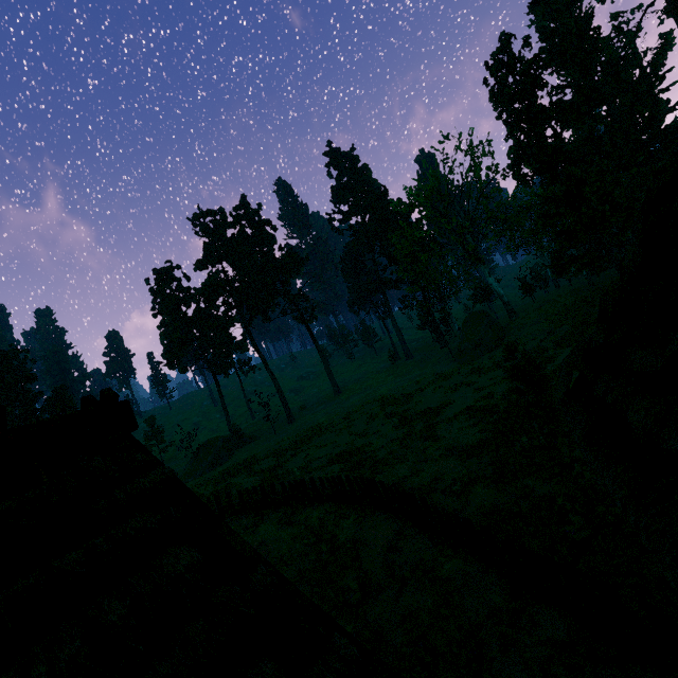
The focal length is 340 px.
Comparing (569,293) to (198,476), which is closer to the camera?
(569,293)

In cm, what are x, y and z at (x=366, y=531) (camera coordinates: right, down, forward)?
(98, 697, 1229)

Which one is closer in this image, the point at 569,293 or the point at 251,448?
the point at 569,293

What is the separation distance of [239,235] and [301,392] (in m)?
35.1

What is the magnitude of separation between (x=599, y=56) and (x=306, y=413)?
217 ft

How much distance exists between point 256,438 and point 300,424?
31.5ft

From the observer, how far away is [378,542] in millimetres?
11211

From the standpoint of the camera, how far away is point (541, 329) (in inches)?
1309

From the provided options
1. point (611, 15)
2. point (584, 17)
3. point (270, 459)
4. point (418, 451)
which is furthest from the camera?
point (584, 17)

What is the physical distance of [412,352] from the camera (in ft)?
225

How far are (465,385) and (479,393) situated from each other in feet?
15.2

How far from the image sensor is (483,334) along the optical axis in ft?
127

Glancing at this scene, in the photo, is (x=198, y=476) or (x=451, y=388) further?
(x=198, y=476)

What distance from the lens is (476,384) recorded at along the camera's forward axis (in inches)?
1074

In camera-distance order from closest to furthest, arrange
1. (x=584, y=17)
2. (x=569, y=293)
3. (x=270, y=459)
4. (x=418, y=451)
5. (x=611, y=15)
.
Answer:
(x=418, y=451) → (x=270, y=459) → (x=569, y=293) → (x=611, y=15) → (x=584, y=17)

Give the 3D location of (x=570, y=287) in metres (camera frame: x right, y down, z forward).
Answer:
(28.06, -6.23, 41.09)

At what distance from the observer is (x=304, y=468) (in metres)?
21.8

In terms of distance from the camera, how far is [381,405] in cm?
3356

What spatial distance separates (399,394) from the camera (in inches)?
1377

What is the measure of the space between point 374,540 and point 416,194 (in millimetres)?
40651

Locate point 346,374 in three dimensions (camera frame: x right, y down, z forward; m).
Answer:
(1.68, 7.49, 71.56)

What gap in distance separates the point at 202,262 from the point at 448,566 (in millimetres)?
53289

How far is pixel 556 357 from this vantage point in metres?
23.6
